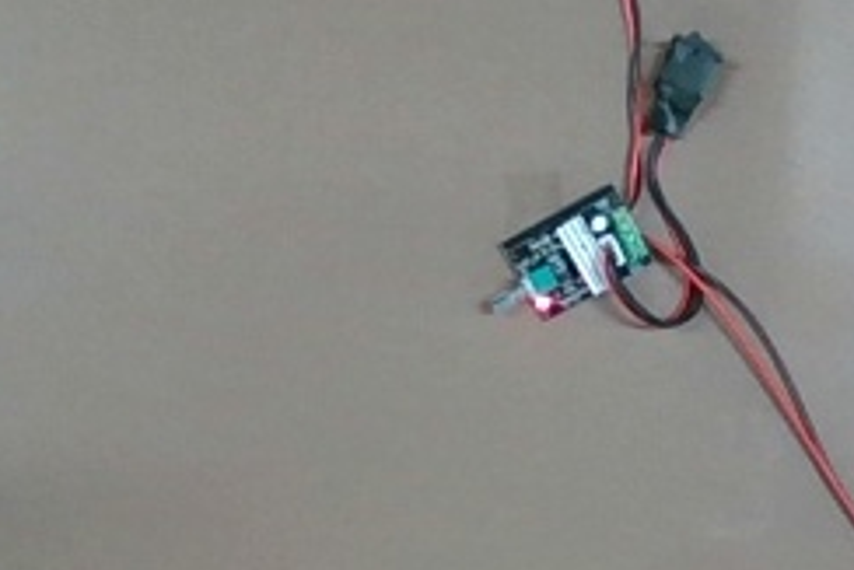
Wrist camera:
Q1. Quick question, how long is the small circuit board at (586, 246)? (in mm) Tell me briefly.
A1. It's about 61 mm long.

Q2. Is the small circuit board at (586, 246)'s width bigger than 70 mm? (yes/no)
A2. no

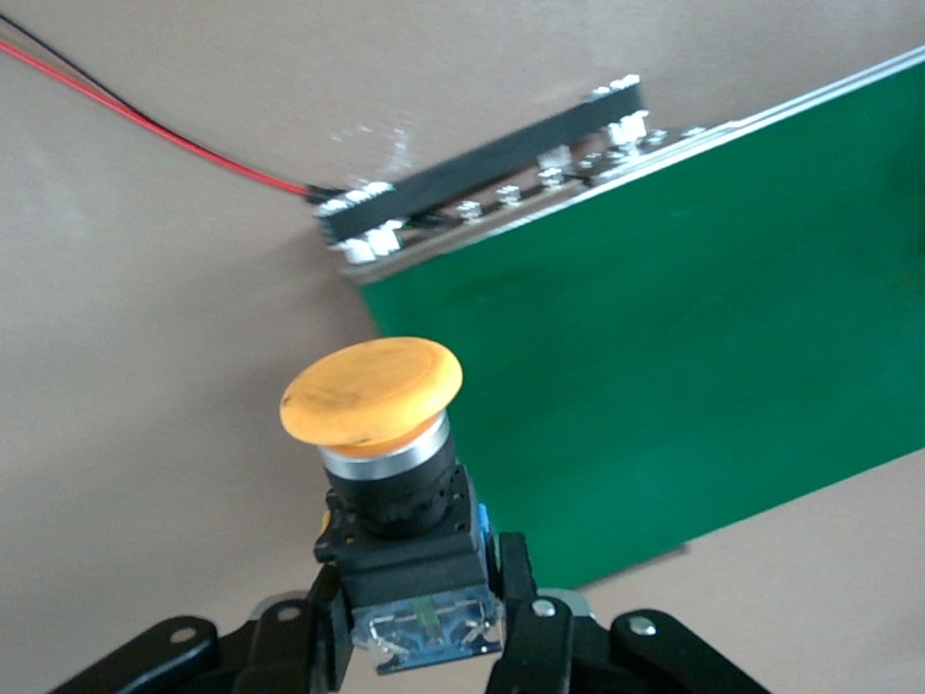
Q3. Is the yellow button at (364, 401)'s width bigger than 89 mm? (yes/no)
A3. no

